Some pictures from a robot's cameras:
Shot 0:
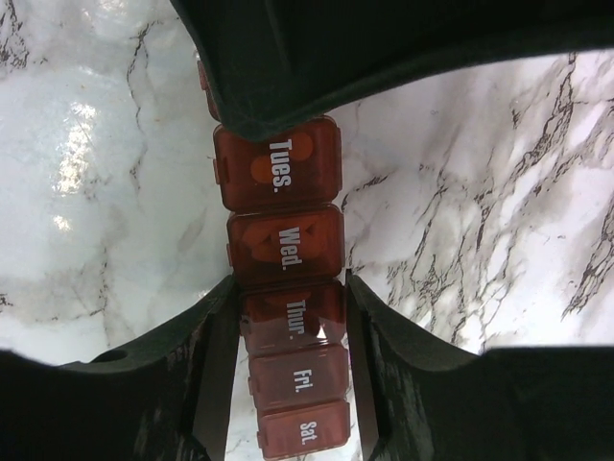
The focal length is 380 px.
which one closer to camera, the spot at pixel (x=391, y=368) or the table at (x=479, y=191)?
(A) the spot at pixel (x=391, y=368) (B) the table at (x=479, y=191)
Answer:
A
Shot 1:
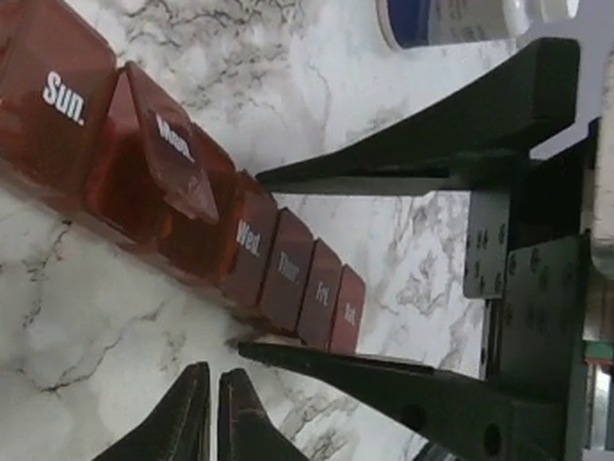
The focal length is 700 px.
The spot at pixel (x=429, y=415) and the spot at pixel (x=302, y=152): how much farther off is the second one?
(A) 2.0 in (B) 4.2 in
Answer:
B
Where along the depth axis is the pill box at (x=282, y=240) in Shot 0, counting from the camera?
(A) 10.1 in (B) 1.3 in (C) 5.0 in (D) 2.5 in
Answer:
C
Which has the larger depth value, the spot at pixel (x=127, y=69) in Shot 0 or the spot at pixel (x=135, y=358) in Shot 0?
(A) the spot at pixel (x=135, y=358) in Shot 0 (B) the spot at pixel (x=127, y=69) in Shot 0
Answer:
B
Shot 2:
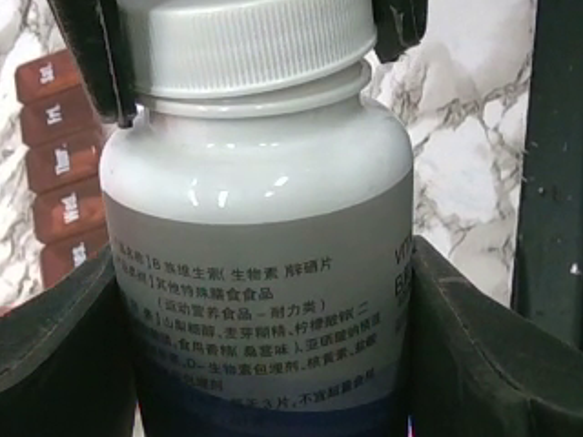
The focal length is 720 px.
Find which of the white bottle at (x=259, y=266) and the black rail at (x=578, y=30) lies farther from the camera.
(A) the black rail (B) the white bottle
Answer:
A
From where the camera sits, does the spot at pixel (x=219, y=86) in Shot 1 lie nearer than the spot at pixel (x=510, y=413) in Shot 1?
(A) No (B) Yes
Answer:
A
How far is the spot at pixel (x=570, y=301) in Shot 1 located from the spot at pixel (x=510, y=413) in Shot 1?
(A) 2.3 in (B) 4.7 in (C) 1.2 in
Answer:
C
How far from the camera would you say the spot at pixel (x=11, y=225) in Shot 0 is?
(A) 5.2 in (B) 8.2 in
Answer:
A
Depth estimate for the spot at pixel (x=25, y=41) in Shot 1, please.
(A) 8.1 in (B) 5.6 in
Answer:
B
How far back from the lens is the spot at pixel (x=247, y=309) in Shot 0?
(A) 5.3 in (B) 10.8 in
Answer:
A
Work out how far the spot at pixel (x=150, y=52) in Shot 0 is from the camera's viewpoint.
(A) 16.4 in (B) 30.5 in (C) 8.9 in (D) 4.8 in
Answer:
D
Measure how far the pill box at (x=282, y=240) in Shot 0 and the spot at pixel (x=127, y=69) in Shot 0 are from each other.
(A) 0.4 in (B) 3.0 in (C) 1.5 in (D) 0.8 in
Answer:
B
